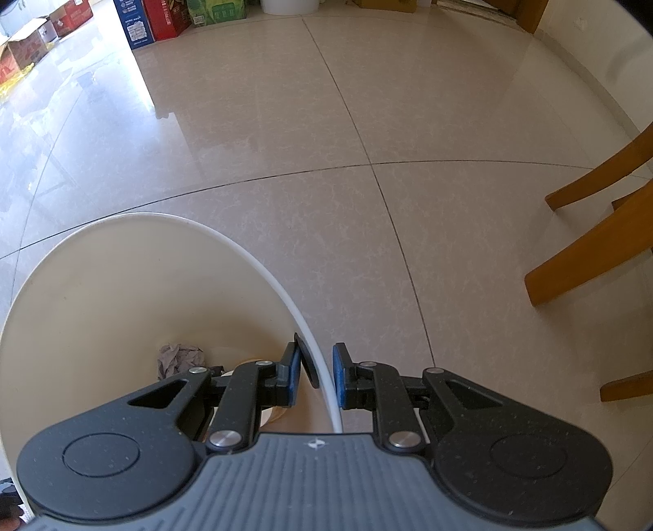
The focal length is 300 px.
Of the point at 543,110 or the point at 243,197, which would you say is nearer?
the point at 243,197

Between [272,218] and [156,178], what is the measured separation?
0.252 metres

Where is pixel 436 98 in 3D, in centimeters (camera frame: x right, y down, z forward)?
(29.8, -44.3, 57.8)

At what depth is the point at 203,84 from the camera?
59.6cm

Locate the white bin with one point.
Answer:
(149, 286)

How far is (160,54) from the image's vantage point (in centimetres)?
67.8

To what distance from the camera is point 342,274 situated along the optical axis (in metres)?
0.428

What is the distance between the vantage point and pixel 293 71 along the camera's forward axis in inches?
23.81

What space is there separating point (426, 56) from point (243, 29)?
22.92 inches

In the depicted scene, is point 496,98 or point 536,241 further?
point 496,98

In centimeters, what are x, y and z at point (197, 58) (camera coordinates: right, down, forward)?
(-32.4, -64.8, 64.9)

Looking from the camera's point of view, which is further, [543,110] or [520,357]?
[543,110]

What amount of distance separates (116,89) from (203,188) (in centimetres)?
57.9

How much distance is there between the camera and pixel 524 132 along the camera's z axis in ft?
1.839

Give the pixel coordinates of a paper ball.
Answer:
(180, 360)

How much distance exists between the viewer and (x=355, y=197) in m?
0.472

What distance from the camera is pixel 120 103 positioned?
1.931 feet

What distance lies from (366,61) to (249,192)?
0.519 meters

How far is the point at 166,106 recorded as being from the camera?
0.569m
